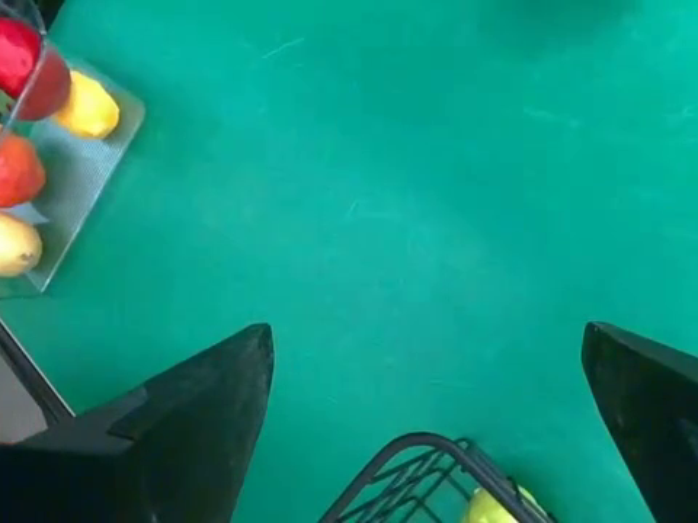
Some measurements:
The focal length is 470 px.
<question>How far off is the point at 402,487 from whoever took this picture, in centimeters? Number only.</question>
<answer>30.3</answer>
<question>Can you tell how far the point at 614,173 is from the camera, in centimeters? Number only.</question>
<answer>27.3</answer>
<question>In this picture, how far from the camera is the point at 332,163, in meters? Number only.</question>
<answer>0.357</answer>
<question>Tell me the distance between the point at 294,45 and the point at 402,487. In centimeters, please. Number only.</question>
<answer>34.0</answer>
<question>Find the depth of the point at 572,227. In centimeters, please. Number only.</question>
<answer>28.1</answer>
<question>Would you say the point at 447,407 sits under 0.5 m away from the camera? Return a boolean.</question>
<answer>true</answer>
